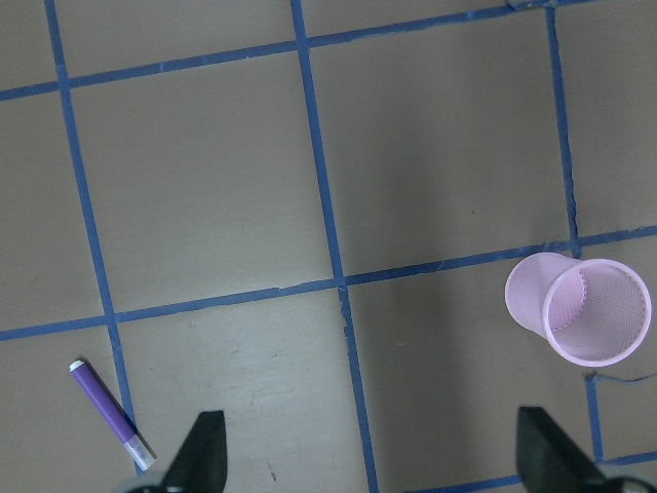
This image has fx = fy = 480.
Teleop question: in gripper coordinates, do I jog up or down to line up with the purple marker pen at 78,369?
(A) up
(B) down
(B) down
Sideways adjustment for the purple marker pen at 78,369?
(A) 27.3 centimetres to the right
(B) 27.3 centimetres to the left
(B) 27.3 centimetres to the left
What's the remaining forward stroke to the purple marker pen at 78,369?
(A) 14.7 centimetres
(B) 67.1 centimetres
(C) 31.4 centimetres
(C) 31.4 centimetres
